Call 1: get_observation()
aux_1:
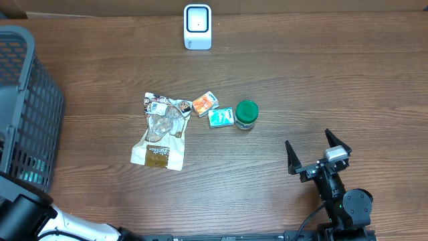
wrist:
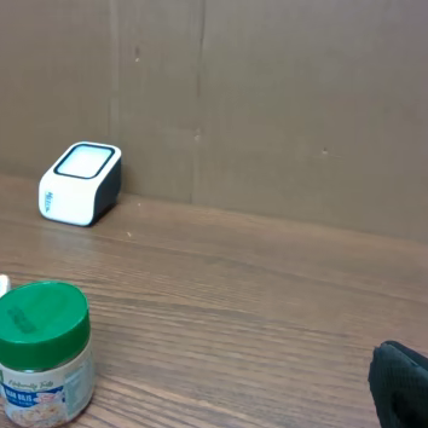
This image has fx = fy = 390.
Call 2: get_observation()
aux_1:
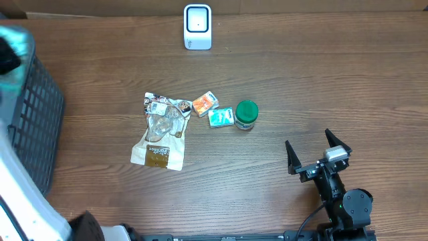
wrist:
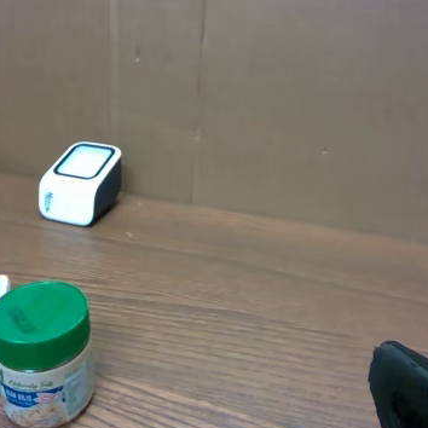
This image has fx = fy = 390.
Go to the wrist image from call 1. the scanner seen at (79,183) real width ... 11.5 centimetres
